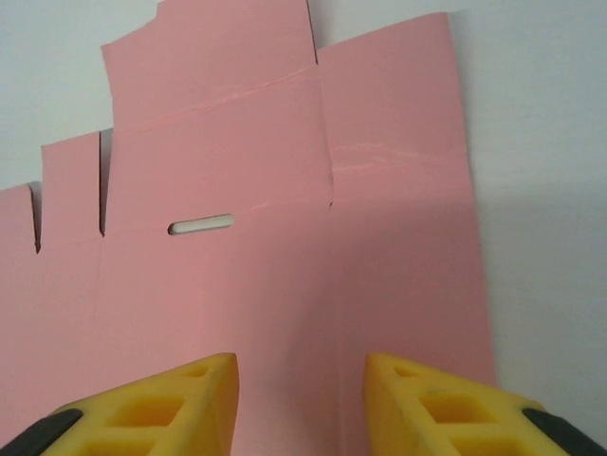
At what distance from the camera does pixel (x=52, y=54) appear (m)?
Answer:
0.203
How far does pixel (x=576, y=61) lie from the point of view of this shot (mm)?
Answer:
97
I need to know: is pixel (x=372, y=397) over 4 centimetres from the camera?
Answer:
Yes
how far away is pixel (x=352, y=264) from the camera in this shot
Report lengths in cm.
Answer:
10.6
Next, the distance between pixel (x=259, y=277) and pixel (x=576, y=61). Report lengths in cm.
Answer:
10.7
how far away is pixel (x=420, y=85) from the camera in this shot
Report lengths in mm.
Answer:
112
